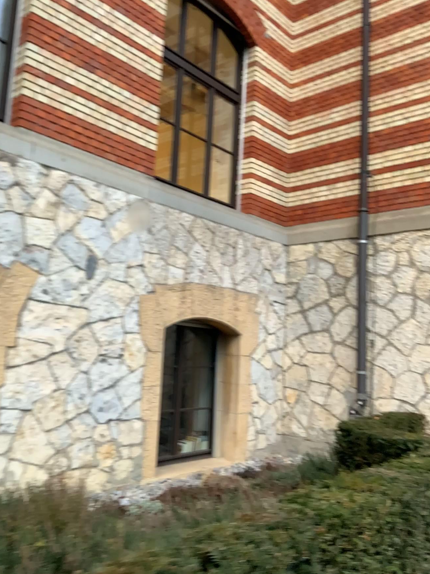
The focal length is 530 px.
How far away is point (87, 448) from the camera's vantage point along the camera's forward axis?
481 centimetres

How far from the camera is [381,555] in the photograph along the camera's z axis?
7.17 ft

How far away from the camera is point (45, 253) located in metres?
4.57

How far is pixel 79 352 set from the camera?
4796mm

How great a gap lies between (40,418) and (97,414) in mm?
588

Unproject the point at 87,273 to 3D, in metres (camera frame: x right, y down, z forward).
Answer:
(-1.18, -0.13, 4.88)

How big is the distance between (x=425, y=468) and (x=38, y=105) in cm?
417

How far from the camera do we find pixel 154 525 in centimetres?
314

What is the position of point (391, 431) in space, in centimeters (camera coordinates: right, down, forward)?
(131, 107, 396)

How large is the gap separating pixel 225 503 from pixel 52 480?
1836mm

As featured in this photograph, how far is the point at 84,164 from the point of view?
492 centimetres

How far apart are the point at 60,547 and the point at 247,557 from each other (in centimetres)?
129

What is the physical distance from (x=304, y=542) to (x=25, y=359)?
320 cm

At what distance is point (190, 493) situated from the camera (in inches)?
157

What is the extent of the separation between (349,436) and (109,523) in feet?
6.29

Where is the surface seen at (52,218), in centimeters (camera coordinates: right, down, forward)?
(-143, -60, 464)

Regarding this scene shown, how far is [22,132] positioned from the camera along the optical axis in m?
4.52

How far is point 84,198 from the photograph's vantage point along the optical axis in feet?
16.1
